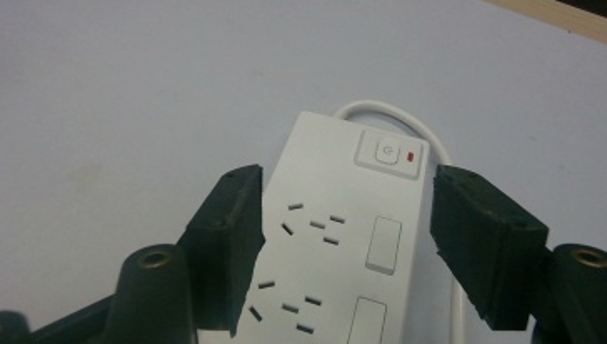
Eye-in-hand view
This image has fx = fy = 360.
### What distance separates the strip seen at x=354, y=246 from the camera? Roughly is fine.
18 cm.

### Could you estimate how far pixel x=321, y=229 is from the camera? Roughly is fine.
19 cm.

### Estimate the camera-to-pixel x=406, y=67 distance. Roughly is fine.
30 cm.

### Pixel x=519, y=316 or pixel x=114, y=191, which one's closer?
Pixel x=519, y=316.

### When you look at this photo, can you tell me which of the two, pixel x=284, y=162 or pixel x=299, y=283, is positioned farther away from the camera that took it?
Pixel x=284, y=162.

